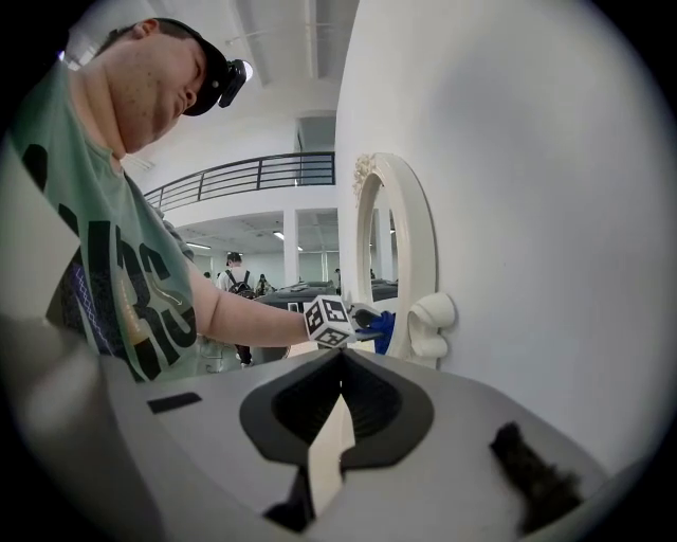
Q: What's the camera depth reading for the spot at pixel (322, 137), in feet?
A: 10.7
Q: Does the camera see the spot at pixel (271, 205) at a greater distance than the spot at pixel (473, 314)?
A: yes
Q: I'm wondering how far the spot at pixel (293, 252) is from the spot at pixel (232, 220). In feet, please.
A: 5.2
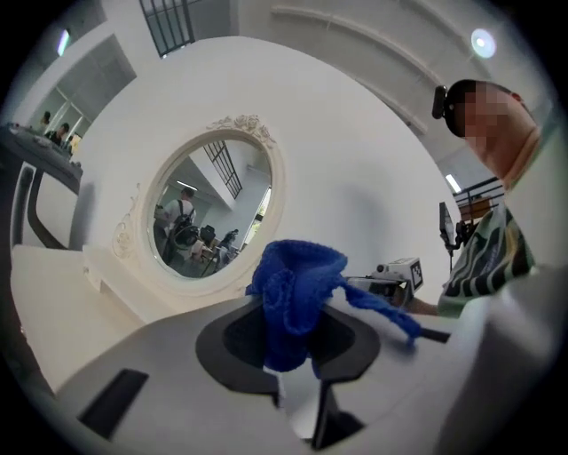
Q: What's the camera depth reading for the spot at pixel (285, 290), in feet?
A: 0.3
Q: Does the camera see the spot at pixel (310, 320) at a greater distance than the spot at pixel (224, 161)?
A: no
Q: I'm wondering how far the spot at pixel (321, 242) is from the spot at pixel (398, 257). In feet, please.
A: 1.2
